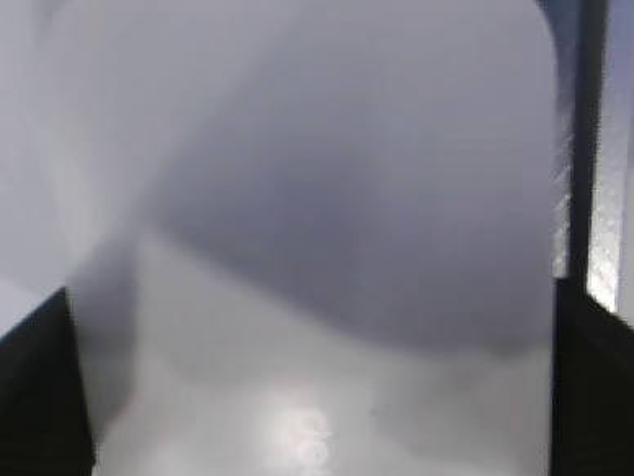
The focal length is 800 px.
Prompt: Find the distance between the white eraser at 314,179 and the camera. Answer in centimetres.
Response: 9.8 centimetres.

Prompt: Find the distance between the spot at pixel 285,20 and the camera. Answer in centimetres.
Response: 9.3 centimetres.

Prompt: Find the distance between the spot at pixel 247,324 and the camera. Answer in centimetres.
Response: 10.5 centimetres.

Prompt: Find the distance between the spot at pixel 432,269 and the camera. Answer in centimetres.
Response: 10.1 centimetres.

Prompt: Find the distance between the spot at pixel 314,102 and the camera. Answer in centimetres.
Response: 9.5 centimetres.

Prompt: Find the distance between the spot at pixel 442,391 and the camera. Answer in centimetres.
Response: 10.7 centimetres.

